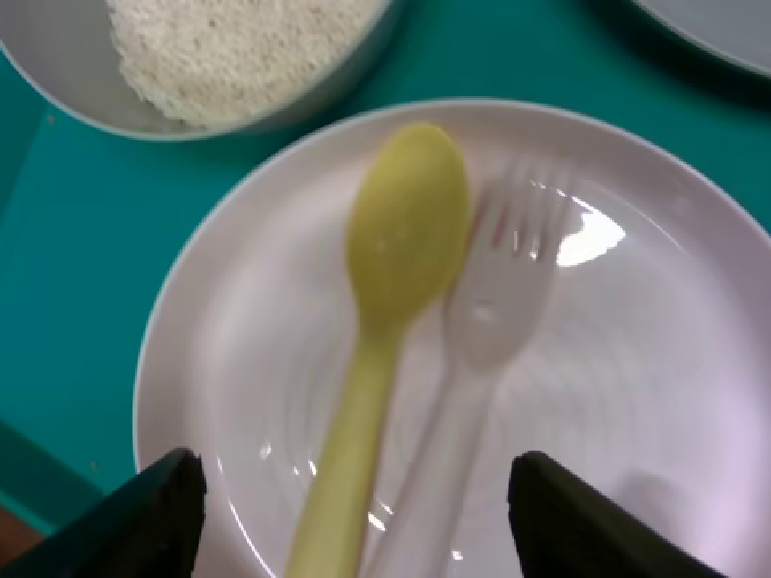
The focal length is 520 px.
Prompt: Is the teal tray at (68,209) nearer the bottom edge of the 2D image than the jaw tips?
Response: No.

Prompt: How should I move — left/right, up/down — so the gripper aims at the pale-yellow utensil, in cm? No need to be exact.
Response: I'd say 2 centimetres right and 3 centimetres up.

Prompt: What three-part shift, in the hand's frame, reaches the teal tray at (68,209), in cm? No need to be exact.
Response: Shift 10 centimetres left, 2 centimetres up and 10 centimetres forward.

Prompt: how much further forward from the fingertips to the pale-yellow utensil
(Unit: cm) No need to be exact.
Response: The pale-yellow utensil: 7 centimetres.

